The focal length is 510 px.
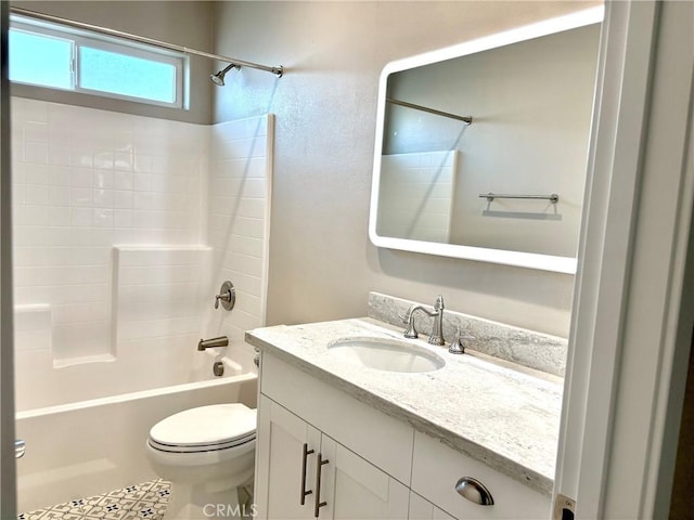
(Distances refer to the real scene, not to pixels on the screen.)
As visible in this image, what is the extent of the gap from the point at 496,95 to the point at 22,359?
8.16 ft

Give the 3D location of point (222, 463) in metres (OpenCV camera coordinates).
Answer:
(-0.46, 0.76, 1.89)

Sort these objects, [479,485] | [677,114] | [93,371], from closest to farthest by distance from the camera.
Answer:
[677,114] < [479,485] < [93,371]

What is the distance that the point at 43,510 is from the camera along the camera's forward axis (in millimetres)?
2115

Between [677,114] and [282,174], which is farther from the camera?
[282,174]

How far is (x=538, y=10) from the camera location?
140 centimetres

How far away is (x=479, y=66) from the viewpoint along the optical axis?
5.13 ft

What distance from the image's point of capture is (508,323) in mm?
1500

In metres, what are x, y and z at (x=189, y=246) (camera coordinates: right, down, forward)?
(-0.96, -0.08, 3.10)

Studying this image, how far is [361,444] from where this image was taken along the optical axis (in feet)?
4.05

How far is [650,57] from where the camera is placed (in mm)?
504

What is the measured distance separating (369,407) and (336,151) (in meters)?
1.24

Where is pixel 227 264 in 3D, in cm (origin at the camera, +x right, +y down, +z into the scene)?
(-69, 3, 293)

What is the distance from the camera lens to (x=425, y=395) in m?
1.15

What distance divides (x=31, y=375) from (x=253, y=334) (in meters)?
1.62

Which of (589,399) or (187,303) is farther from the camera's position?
(187,303)

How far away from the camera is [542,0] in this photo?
1.39 meters

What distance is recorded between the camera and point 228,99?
2918 mm

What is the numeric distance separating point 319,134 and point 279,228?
0.53m

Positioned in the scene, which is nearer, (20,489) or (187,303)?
(20,489)

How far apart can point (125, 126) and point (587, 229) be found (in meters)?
2.79

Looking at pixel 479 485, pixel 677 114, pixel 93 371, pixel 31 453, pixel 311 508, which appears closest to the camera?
pixel 677 114

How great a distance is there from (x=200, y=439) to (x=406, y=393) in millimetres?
1074
